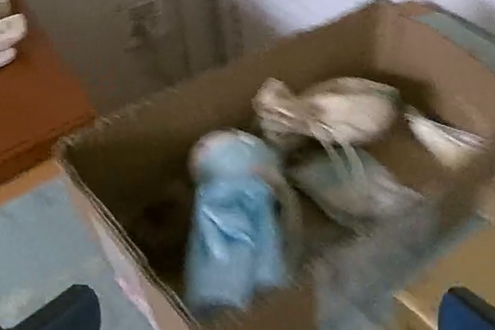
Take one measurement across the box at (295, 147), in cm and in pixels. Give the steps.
Real size ~ 15.5 cm
Edge pixels: (243, 57), (382, 298)
Size in pixels = sqrt((382 - 243)**2 + (298 - 57)**2) = 278 px
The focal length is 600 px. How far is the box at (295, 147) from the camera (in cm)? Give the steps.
Depth = focal length * real size / size in pixels = 600 * 15.5 / 278 = 33.5 cm
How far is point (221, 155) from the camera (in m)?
0.31
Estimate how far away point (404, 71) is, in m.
0.39
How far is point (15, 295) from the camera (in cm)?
31.2
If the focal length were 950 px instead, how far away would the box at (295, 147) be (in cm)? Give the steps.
Depth = focal length * real size / size in pixels = 950 * 15.5 / 278 = 53.0 cm
